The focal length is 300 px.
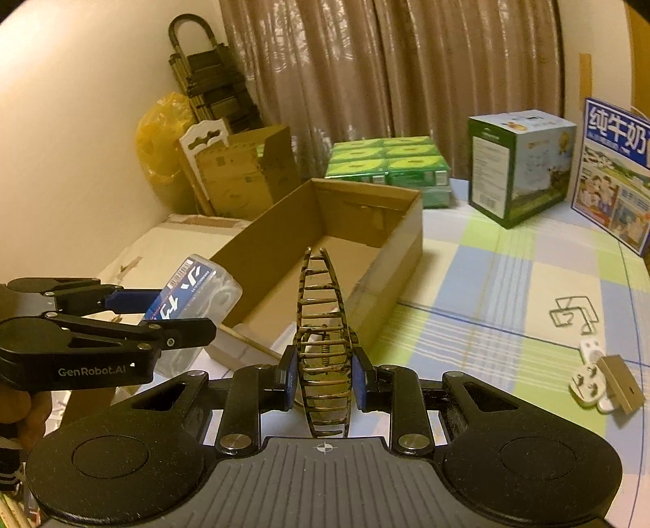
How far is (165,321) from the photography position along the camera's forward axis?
157 millimetres

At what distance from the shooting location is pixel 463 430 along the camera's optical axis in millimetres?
63

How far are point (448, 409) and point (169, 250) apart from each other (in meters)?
1.47

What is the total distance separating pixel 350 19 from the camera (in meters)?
1.13

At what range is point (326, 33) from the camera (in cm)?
123.4

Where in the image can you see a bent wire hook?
(571, 311)

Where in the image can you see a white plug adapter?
(587,376)

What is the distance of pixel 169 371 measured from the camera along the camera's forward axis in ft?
0.58

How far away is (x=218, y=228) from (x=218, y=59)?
122.7cm

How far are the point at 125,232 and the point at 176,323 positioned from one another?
163.2 cm

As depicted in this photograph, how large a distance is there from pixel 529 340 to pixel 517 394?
0.292 ft

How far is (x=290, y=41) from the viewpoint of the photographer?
133.2cm

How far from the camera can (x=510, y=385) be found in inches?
12.24

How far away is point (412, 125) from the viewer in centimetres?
136.4

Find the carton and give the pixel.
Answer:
(398, 228)

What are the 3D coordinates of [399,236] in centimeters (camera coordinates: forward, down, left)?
(38.5, -5.8, -9.9)

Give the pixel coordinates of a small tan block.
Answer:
[624,382]

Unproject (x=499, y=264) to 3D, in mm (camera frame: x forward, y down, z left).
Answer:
(466, -30, -305)

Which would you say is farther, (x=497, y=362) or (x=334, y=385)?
(x=497, y=362)

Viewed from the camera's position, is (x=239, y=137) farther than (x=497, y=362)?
Yes

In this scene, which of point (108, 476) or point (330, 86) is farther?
point (330, 86)
